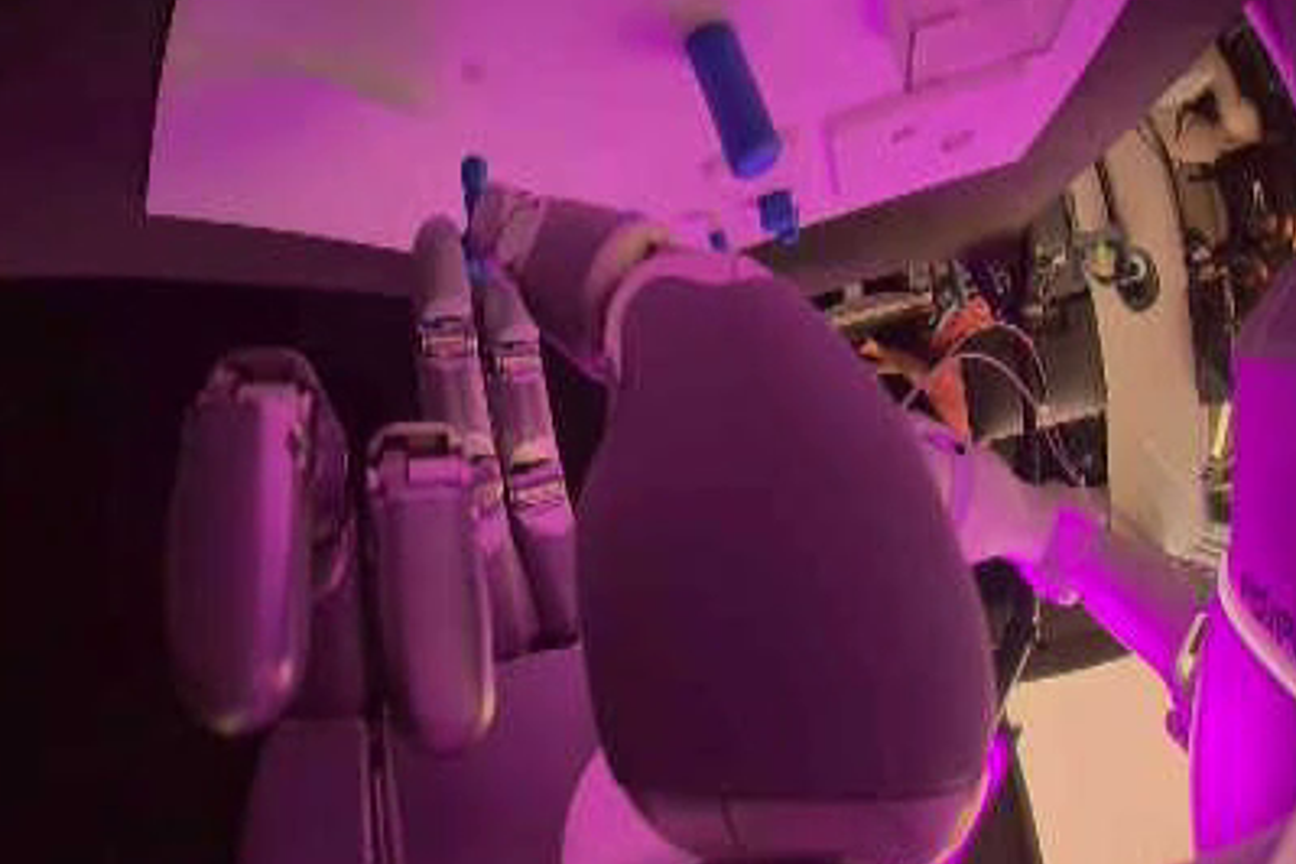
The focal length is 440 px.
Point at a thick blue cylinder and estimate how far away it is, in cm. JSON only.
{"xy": [745, 128], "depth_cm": 10.9}
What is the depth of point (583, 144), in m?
0.18
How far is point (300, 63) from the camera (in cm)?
9.3
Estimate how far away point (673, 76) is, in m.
0.14
